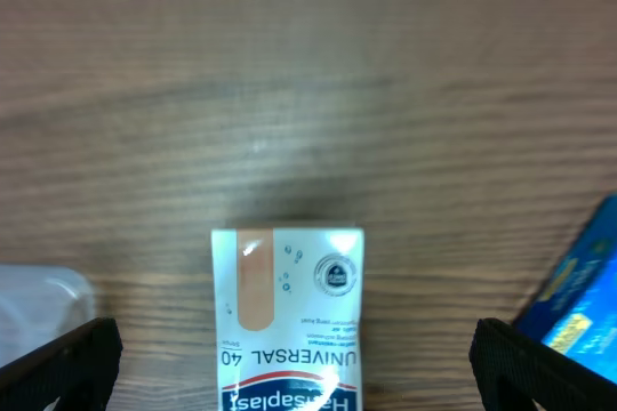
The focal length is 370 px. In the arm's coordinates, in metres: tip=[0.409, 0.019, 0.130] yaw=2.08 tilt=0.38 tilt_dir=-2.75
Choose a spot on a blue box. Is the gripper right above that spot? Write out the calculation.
Blue box: at (592, 315)
Spot straight below the gripper: (282, 260)
Gap right in the picture ≈ 0.170 m
Gap up in the picture ≈ -0.031 m
Picture right, in the arm's axes = (cos(yaw), sin(yaw)) = (cos(2.08), sin(2.08)) = (-0.487, 0.873)
Picture up, in the arm's axes = (-sin(yaw), cos(yaw)) = (-0.873, -0.487)
Move = gap right * picture right + gap up * picture up = 0.170 * (-0.487, 0.873) + (-0.031) * (-0.873, -0.487) = (-0.056, 0.164) m
Goal = tip + move = (0.409, 0.019) + (-0.056, 0.164) = (0.353, 0.183) m
Length of the move = sqrt((-0.056)^2 + 0.164^2) = 0.173 m
Lined up (within 0.02 m)? 0.173 >= 0.02, so no
